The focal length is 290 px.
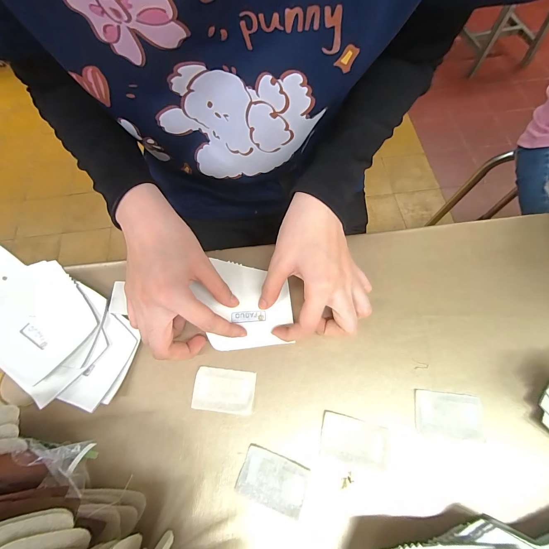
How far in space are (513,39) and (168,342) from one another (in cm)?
206.8

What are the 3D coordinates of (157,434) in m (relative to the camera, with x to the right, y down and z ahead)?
(-0.102, 0.138, 0.249)

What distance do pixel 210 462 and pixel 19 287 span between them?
0.852 feet

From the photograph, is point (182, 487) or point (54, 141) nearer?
point (182, 487)

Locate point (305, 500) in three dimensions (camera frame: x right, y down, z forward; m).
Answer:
(0.024, 0.179, 0.228)

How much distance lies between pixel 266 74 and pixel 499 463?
1.172ft

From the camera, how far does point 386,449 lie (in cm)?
23.7

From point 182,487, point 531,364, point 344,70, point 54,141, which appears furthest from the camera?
point 54,141

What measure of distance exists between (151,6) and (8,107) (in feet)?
6.349

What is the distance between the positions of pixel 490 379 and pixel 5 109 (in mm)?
2178

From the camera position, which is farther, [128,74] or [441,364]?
[441,364]

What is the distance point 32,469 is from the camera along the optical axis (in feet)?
0.654

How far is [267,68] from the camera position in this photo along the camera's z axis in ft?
0.722

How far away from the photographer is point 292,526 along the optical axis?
22.2cm

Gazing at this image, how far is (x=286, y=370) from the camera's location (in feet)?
0.880

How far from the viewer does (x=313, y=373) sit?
265mm

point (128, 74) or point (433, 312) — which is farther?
point (433, 312)

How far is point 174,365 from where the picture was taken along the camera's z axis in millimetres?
273

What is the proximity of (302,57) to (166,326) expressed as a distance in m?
0.231

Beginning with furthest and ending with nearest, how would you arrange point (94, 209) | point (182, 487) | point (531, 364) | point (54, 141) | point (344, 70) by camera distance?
point (54, 141), point (94, 209), point (531, 364), point (182, 487), point (344, 70)

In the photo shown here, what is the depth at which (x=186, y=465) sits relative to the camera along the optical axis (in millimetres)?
241

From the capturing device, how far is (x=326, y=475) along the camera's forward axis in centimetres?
23.4

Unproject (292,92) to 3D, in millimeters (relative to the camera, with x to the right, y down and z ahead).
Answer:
(14, -141, 223)
